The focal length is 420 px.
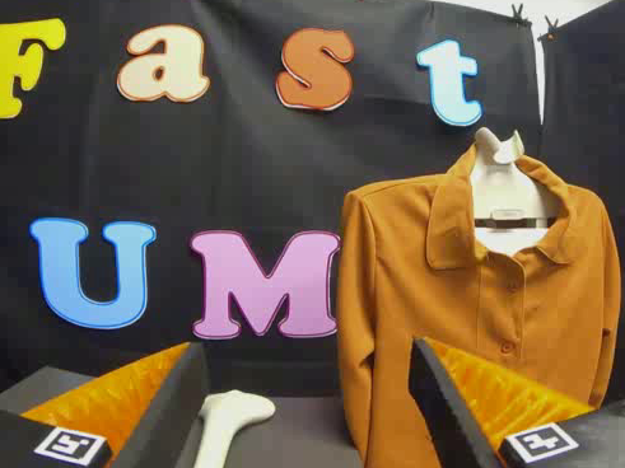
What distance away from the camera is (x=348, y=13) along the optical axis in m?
0.993

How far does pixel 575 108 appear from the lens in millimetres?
1028

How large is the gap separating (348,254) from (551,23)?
52.92 inches

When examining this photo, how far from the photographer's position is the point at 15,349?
0.847 m

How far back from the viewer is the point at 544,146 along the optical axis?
1.181m

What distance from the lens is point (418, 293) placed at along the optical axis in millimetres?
484

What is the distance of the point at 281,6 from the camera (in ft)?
3.132

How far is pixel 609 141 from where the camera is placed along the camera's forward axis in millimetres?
902

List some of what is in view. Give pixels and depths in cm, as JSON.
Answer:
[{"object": "orange shirt", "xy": [481, 321], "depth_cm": 49.2}]

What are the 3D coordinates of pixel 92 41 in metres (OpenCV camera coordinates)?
(-0.567, -0.536, 0.841)

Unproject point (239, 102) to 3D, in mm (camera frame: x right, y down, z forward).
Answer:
(-178, -363, 953)

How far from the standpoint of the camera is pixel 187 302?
0.951m

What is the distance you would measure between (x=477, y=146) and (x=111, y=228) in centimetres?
79.7

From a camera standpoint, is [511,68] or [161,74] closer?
[161,74]

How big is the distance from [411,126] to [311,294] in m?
0.562

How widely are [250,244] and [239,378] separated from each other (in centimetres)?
39.4

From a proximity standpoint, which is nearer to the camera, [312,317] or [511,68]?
[312,317]

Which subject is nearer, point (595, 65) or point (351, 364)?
point (351, 364)
